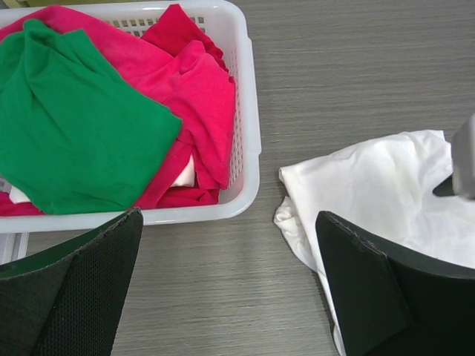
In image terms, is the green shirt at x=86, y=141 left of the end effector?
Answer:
Yes.
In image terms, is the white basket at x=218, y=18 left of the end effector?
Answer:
Yes.
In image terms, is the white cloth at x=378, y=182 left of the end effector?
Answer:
No.
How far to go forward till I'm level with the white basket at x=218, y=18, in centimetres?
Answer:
29.2
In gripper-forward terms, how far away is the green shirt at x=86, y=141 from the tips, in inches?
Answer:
5.2
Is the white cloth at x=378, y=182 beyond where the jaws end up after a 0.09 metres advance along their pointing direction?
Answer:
Yes.
